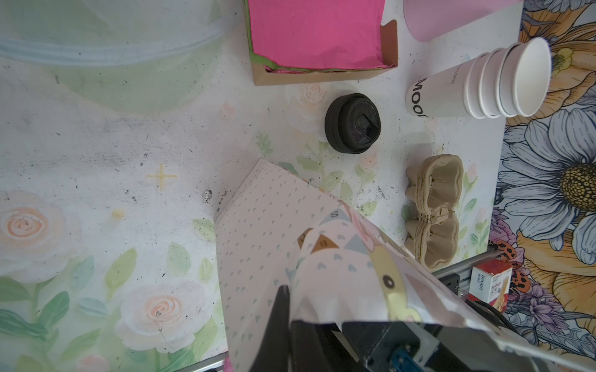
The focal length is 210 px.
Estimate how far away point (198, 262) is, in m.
0.296
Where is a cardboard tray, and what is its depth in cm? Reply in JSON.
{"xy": [264, 78], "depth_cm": 26.3}
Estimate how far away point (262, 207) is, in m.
0.213
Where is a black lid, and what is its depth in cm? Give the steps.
Pixel: (352, 120)
Endpoints: (325, 130), (379, 118)
Apparent span = sqrt((379 - 325)^2 + (130 - 118)^2) = 55 px
Real span: about 8.9 cm
Distance = focal length * real span / apparent span = 210 * 8.9 / 55 = 34.0 cm
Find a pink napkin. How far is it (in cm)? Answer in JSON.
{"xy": [307, 34], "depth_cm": 26.5}
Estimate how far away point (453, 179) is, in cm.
41.4
